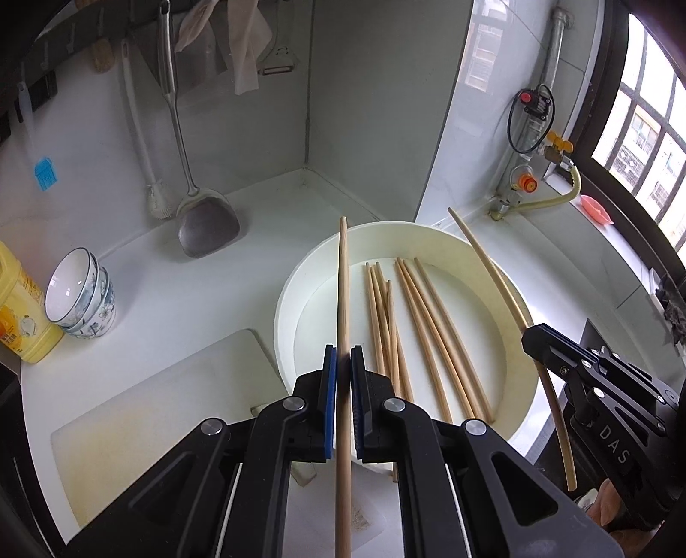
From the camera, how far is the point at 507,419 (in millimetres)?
210

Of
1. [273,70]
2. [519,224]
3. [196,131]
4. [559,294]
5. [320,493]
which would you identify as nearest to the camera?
[320,493]

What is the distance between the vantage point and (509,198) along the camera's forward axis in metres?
0.418

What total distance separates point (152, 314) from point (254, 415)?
210 mm

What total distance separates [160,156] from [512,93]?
0.532 metres

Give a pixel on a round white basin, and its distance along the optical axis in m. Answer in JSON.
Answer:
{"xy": [283, 301], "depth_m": 0.238}

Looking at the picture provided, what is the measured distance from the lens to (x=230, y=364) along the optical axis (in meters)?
0.264

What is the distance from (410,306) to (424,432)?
0.255 m

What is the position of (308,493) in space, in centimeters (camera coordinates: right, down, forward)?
(-3.3, 19.7, 19.2)

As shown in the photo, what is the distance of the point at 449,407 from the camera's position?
240mm

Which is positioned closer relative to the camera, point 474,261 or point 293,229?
point 474,261

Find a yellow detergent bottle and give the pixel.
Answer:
(19, 318)

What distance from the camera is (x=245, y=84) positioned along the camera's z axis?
237mm

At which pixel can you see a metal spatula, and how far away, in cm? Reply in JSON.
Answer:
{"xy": [206, 223], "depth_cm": 33.1}

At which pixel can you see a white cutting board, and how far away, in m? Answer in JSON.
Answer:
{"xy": [150, 408], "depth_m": 0.214}

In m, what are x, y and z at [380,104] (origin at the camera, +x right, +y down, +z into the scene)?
(0.048, -0.234, 0.277)

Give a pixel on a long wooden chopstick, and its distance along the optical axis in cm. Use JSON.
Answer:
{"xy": [343, 292], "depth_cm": 15.2}

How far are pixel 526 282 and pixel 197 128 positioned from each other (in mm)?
601

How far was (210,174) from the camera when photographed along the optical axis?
36.3cm

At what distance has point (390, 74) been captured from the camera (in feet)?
0.776

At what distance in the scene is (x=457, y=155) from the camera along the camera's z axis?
28.8cm

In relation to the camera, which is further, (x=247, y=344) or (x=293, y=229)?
(x=293, y=229)
